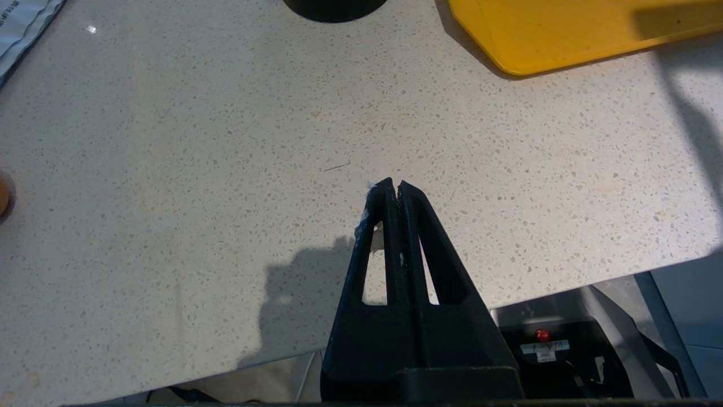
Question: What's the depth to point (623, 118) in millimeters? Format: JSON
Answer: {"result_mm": 335}

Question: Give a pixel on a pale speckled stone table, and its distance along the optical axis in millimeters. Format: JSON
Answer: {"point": [225, 170], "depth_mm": 347}

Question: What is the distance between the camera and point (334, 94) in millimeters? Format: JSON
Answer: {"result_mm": 361}

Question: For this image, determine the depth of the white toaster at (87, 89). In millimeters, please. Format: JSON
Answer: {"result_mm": null}

